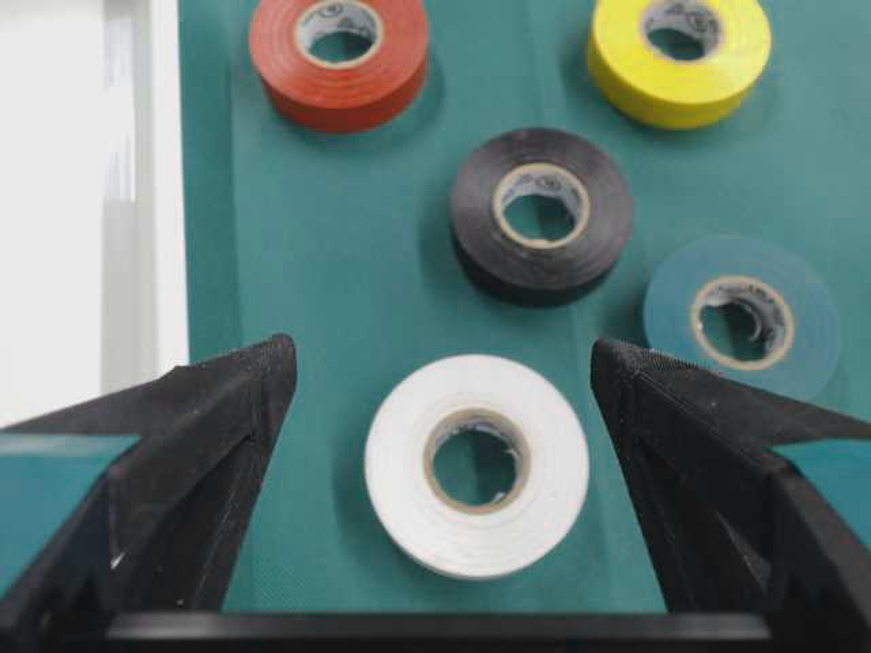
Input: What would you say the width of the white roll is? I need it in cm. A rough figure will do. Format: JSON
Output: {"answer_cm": 8}
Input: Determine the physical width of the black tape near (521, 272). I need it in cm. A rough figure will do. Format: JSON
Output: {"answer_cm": 7}
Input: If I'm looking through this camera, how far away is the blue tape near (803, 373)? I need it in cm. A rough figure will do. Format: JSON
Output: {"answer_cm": 31}
